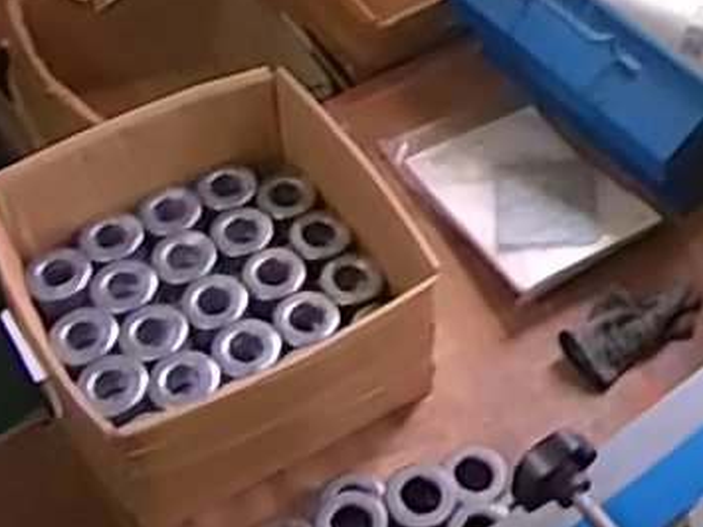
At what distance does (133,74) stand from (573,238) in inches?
26.09

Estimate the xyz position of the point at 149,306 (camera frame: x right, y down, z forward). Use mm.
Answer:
(-188, 40, 1041)

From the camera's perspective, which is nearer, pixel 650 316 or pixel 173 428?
pixel 173 428

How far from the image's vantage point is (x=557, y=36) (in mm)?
1130

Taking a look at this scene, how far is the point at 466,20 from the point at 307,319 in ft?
1.608

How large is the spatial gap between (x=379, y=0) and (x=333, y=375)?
71.3 centimetres

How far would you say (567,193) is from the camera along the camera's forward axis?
115.2cm

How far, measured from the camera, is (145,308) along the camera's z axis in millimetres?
1041

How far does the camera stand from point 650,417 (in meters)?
0.811

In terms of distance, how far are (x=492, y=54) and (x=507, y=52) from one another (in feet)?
0.083

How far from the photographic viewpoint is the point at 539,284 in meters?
1.094

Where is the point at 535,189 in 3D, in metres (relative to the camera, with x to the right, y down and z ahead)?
(0.197, -0.080, 1.170)

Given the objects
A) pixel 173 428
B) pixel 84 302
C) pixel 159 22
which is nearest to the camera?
pixel 173 428

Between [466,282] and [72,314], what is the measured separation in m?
0.392

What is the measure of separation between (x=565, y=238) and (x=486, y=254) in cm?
8.2

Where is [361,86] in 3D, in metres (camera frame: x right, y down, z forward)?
(0.012, -0.215, 1.340)

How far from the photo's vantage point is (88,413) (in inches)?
34.31

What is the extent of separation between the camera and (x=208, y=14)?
4.825ft

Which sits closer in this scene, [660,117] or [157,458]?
[157,458]

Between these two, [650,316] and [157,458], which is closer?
[157,458]

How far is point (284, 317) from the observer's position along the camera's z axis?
3.391 feet

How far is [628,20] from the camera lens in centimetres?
107.5

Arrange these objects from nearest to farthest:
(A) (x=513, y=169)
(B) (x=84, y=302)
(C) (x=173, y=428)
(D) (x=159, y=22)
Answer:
(C) (x=173, y=428) < (B) (x=84, y=302) < (A) (x=513, y=169) < (D) (x=159, y=22)
